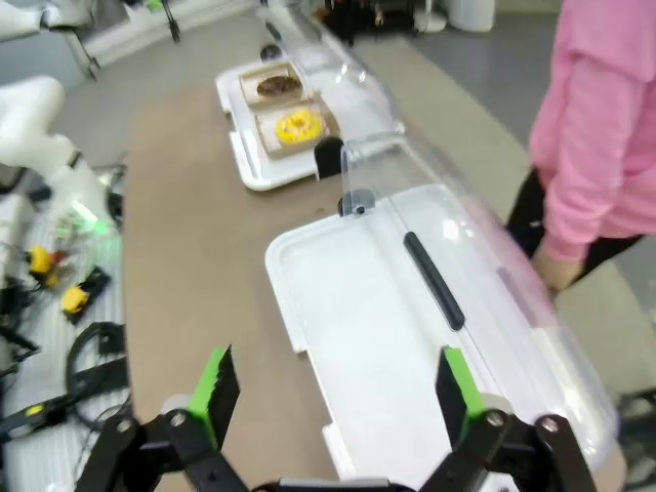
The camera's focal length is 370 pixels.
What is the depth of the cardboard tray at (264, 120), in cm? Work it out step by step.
True size ~ 14.7 cm
Edge pixels: (261, 139), (332, 114)
Apparent size = sqrt((332 - 261)**2 + (139 - 114)**2) = 75 px
Depth = focal length * true size / apparent size = 370 * 14.7 / 75 = 72.5 cm
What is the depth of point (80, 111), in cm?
277.4
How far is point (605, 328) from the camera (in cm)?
126.7
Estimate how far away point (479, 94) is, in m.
2.151
